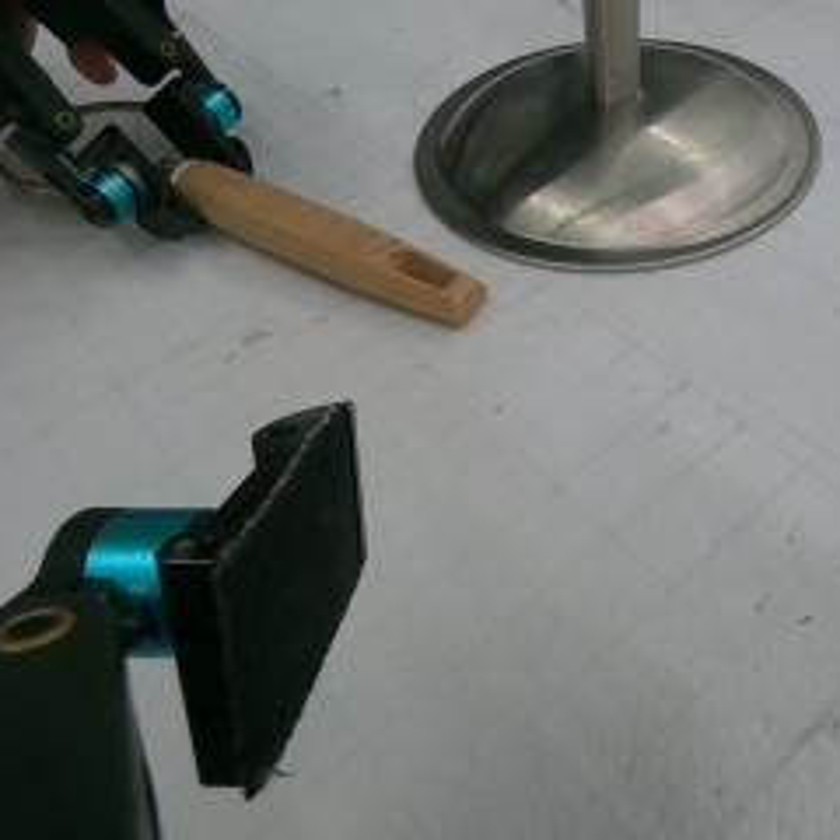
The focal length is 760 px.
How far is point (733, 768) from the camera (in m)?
0.148
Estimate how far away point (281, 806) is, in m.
0.149
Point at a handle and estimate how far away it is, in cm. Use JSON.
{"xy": [264, 215], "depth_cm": 23.9}
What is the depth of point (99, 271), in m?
0.259
